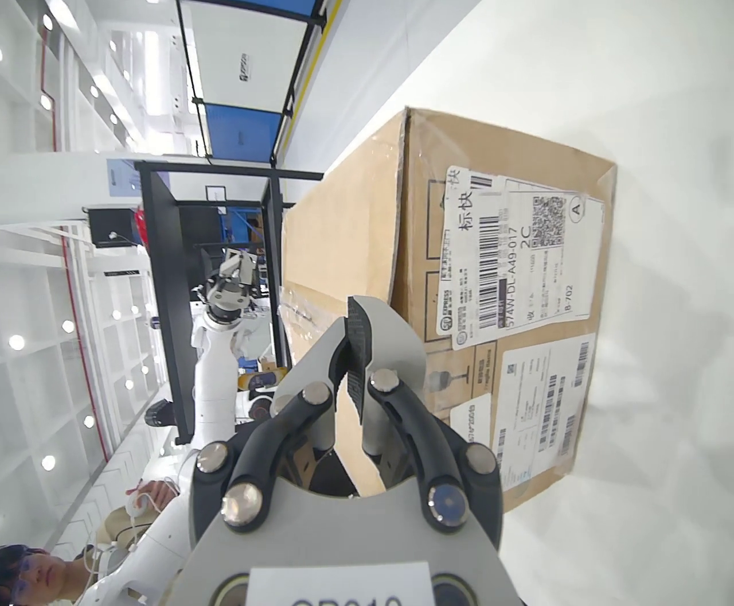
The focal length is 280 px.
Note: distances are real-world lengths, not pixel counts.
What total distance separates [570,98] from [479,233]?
0.162m

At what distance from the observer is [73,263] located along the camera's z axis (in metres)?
4.135

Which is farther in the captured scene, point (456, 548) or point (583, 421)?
point (583, 421)

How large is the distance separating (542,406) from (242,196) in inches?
176.31

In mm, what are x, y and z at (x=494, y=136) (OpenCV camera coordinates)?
(64, -77, 128)

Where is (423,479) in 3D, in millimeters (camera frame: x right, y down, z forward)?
(14, 41, 62)

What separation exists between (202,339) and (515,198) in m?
0.621

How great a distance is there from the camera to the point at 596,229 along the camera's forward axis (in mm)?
176

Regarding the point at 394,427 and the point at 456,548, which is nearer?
the point at 456,548

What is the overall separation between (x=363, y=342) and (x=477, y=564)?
0.064m

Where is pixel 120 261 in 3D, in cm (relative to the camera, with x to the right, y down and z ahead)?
(-401.2, -63.0, 455.4)

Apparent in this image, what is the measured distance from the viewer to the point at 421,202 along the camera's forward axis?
118 millimetres

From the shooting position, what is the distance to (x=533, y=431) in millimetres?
186

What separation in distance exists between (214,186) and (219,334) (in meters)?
4.064

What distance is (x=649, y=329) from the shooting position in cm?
16.8

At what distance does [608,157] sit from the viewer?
0.176m

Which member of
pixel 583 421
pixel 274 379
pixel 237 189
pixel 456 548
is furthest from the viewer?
pixel 237 189

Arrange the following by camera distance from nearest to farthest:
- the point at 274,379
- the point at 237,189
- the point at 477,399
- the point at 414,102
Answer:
1. the point at 477,399
2. the point at 414,102
3. the point at 274,379
4. the point at 237,189

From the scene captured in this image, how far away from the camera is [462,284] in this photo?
134 millimetres

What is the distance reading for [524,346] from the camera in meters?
0.164

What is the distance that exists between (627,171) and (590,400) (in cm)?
16.6

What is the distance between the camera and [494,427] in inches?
6.52

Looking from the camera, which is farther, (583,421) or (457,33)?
(457,33)
